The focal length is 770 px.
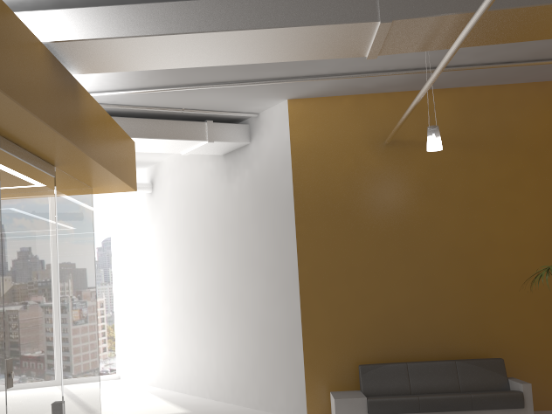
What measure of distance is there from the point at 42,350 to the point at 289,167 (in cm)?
476

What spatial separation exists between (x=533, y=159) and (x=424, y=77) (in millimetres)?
1982

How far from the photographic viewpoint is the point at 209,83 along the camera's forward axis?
998cm

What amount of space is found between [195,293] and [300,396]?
12.3 ft

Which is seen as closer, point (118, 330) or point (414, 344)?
point (414, 344)

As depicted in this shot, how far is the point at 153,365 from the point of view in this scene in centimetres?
1566

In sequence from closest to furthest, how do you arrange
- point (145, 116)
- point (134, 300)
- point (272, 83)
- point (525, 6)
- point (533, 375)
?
point (525, 6) < point (272, 83) < point (533, 375) < point (145, 116) < point (134, 300)

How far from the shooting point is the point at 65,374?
8.23m

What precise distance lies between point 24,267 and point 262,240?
16.6ft

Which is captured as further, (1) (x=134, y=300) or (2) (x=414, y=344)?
(1) (x=134, y=300)

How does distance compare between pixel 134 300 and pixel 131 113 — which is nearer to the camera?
pixel 131 113

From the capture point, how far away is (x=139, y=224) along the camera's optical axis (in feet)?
53.7

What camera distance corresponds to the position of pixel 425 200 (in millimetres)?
10930

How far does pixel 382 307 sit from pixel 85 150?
16.2ft

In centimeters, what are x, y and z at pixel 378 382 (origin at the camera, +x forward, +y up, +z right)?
(1020, -231, 134)

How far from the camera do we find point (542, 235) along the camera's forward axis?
10.9 metres

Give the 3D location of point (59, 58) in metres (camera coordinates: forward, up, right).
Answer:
(7.14, 1.38, -2.01)

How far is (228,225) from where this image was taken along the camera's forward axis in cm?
1270

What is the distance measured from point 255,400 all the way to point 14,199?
6.13m

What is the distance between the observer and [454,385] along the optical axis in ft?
33.3

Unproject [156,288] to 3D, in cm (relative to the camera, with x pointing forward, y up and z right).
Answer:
(1549, -165, -241)

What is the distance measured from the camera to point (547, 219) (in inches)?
429

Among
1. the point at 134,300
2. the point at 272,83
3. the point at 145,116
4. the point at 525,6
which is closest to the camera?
the point at 525,6
